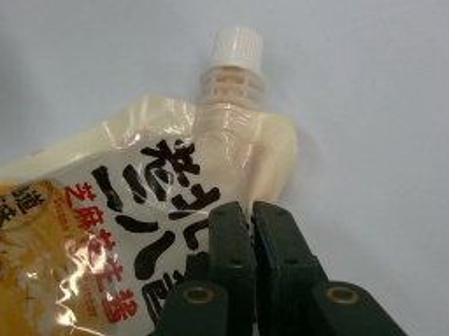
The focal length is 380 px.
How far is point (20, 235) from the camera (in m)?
0.108
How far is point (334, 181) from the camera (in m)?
0.127
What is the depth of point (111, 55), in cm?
15.1
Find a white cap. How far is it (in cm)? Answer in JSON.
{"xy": [234, 44], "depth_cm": 12.7}
